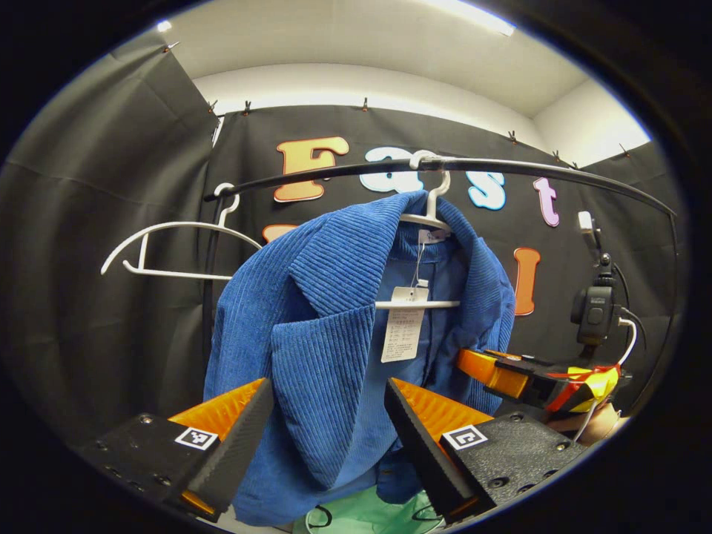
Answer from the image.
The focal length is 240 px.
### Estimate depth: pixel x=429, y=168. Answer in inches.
9.2 inches

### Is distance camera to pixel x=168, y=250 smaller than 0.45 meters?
no

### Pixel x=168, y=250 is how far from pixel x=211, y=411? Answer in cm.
77.2 centimeters

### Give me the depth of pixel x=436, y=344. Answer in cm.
26.4 centimeters

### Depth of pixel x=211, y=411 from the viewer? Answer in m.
0.079 meters

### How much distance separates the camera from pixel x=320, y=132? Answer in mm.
791 millimeters

